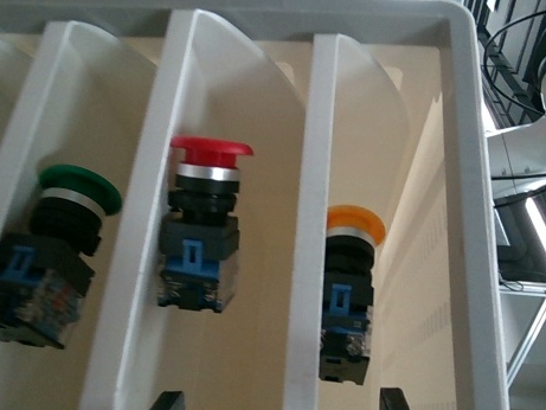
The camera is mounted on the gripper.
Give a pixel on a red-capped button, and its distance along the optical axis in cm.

column 201, row 225, 20.5 centimetres

